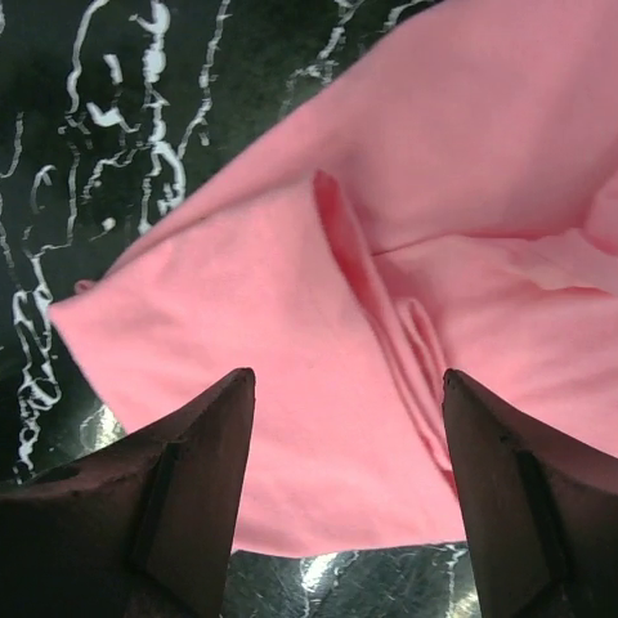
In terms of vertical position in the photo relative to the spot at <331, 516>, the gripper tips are further up.
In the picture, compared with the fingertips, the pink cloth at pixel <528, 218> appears higher.
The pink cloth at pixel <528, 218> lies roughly 86 mm from the fingertips.
